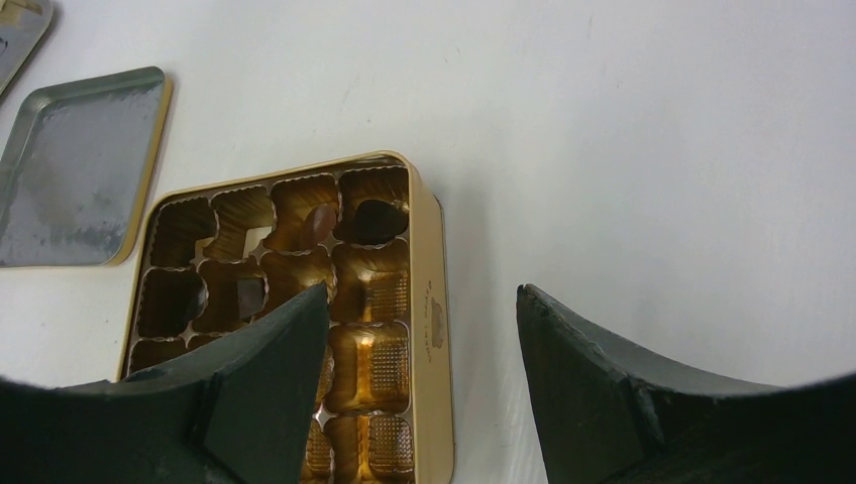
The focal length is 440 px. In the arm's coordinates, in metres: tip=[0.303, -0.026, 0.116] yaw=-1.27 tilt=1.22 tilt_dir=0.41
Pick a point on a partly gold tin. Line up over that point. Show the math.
Partly gold tin: at (203, 266)
Where the gripper would land: (476, 329)
Offset right in the picture ≈ -0.148 m
Offset up in the picture ≈ 0.035 m
Picture right, in the arm's axes = (cos(yaw), sin(yaw)) = (cos(-1.27), sin(-1.27)) = (0.296, -0.955)
Picture up, in the arm's axes = (-sin(yaw), cos(yaw)) = (0.955, 0.296)
Move = offset right × picture right + offset up × picture up = -0.148 × (0.296, -0.955) + 0.035 × (0.955, 0.296) = (-0.010, 0.152) m
Target = tip + move = (0.303, -0.026) + (-0.010, 0.152) = (0.293, 0.126) m
Distance to move = √((-0.010)² + 0.152²) = 0.152 m
Already lined up (within 0.02 m)? 0.152 ≥ 0.02, so no
